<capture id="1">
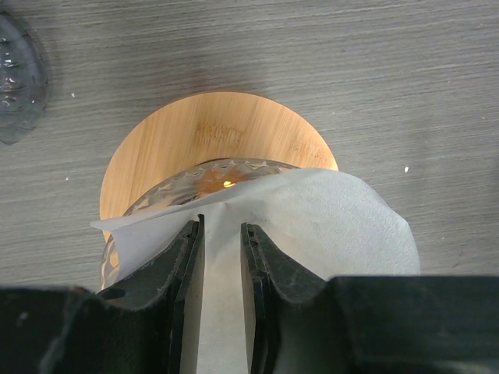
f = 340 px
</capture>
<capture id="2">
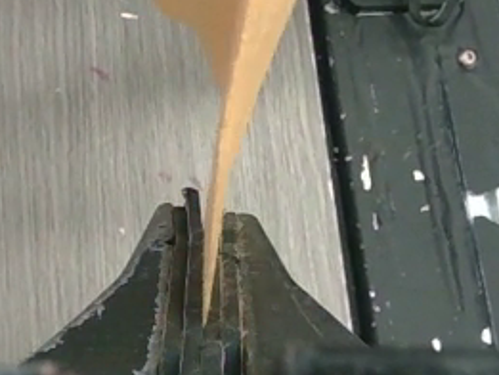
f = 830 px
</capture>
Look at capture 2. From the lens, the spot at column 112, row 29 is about 0.420 metres away.
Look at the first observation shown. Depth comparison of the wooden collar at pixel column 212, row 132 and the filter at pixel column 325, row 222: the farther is the wooden collar.
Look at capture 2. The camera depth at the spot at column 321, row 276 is 0.414 metres.
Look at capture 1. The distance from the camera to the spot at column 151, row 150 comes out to 0.149 metres.
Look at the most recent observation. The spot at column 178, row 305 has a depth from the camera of 0.097 metres.
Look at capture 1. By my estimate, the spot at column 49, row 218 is 0.298 metres from the camera.
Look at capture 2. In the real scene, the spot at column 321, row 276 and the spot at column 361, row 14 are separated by 0.146 metres, point to point.
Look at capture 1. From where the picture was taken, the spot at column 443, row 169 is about 0.340 metres away.
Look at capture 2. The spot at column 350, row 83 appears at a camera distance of 0.441 metres.
